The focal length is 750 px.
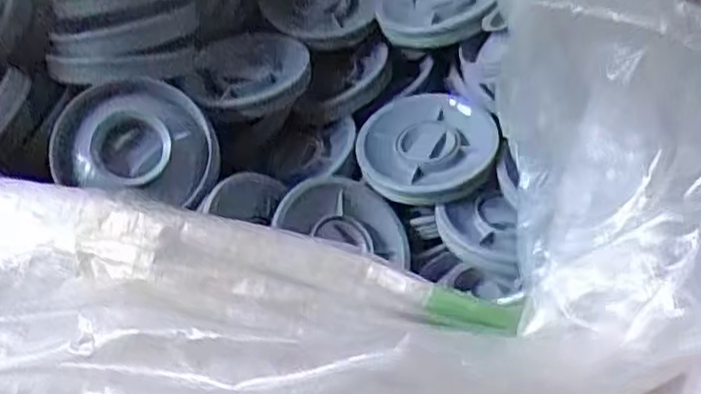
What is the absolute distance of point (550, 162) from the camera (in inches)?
22.23

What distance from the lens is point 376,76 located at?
0.825 metres

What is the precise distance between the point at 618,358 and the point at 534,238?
0.402 ft

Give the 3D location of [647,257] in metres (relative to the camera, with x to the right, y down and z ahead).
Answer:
(0.187, 0.038, 0.471)

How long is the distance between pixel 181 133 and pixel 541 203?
1.060ft

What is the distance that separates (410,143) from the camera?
723 millimetres

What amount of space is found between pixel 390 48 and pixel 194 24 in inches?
8.37

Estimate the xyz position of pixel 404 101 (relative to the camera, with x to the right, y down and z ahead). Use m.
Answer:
(0.057, -0.101, 0.785)

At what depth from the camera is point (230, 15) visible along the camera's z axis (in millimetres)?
777

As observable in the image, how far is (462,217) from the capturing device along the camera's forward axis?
2.359ft

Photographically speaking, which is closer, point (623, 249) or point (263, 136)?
point (623, 249)

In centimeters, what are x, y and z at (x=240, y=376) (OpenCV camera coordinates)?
(-6.1, 9.9, 41.3)

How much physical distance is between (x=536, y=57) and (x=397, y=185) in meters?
0.216

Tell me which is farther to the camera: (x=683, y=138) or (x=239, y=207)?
(x=239, y=207)

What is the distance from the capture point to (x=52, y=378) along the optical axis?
427mm

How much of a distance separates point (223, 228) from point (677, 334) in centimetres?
30.6

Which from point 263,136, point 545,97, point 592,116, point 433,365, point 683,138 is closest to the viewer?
point 433,365

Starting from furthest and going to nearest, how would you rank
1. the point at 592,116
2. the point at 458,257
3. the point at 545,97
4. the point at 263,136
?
1. the point at 263,136
2. the point at 458,257
3. the point at 545,97
4. the point at 592,116

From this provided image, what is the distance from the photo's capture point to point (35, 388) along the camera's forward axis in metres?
0.426

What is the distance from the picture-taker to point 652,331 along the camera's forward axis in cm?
45.0

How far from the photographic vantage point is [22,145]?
69.9 cm

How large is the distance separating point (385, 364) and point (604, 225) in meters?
0.202

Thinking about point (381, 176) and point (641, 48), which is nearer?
point (641, 48)
